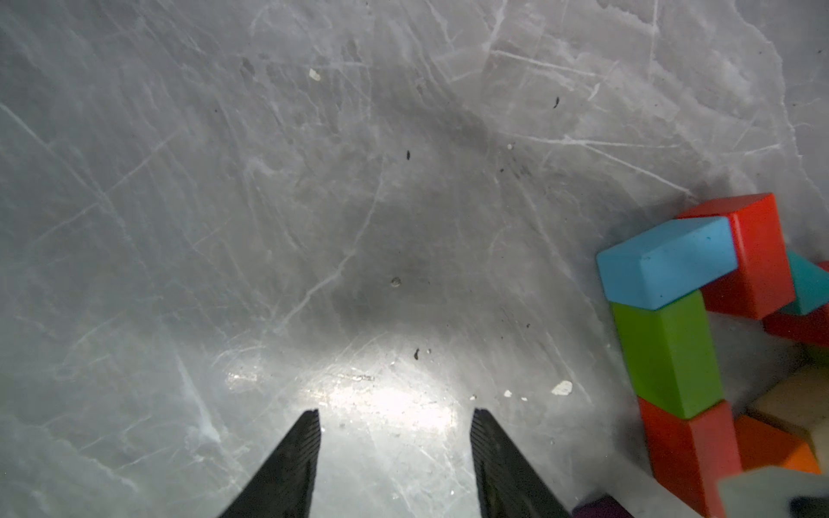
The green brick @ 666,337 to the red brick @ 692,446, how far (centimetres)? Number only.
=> 6.4
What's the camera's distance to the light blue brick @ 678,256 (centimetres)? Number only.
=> 14.9
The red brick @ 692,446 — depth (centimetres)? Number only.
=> 16.0
